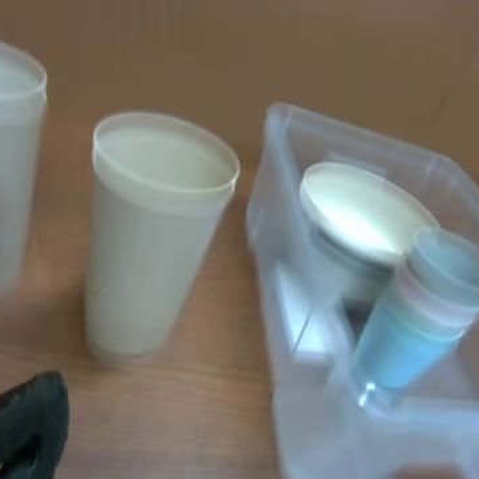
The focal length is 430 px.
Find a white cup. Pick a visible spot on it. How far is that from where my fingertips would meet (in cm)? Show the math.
Where the fingertips would meet: at (278, 393), depth: about 9.5 cm
White cup: at (166, 166), depth: about 30.9 cm
Forward = object depth - fingertip depth = 30.9 - 9.5 = 21.4 cm
Right of the fingertips: about -8.2 cm
Down from the fingertips: about -8.7 cm
Distance = sqrt(forward^2 + right^2 + down^2) = sqrt(21.4^2 + (-8.2)^2 + (-8.7)^2) = 24.5 cm
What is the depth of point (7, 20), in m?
0.502
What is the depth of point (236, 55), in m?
0.556
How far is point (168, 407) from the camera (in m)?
0.323
